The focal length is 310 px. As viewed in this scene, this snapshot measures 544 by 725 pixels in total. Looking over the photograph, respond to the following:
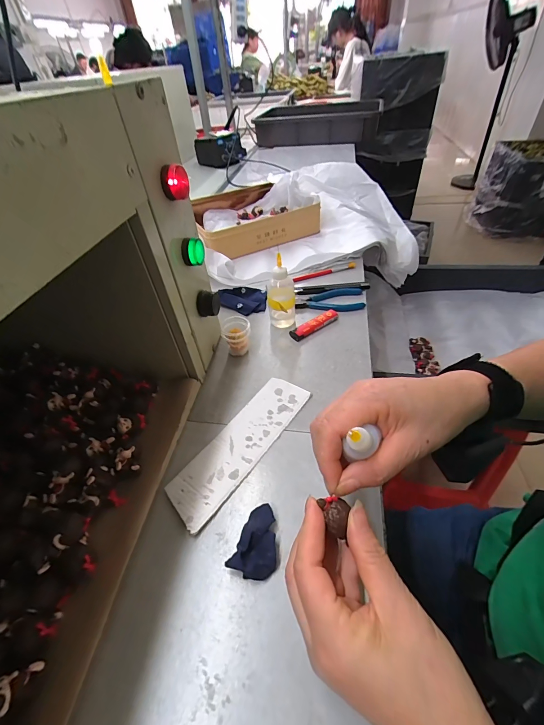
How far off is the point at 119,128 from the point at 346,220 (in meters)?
0.543

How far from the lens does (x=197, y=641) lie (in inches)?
8.65

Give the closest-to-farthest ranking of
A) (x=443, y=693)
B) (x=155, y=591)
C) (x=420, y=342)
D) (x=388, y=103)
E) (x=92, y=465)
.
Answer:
(x=443, y=693), (x=155, y=591), (x=92, y=465), (x=420, y=342), (x=388, y=103)

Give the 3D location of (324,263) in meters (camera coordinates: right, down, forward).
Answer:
(0.096, -0.182, 0.576)

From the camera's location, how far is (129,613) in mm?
233

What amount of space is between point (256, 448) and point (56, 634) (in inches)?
7.74

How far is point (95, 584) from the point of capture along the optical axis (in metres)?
0.239

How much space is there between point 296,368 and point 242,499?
6.92 inches

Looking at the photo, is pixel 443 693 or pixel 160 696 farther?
pixel 160 696

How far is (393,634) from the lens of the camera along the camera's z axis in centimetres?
16.9

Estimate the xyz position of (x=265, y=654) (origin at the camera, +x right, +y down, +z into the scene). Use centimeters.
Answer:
(-0.4, 19.8, 21.4)

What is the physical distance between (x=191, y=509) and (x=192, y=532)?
1.9cm

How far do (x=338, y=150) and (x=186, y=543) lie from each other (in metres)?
1.540

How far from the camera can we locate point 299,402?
36.1cm

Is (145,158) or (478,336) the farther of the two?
(478,336)

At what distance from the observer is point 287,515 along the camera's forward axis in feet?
0.911

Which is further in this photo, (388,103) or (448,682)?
(388,103)

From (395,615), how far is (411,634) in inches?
0.40

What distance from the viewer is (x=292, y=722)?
19.1 cm

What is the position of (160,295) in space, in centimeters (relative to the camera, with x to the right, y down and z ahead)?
(-10.8, -6.5, 30.6)

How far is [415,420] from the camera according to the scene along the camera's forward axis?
220mm

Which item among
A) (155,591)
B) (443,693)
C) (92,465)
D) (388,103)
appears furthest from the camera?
(388,103)

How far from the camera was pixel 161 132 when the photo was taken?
0.929ft
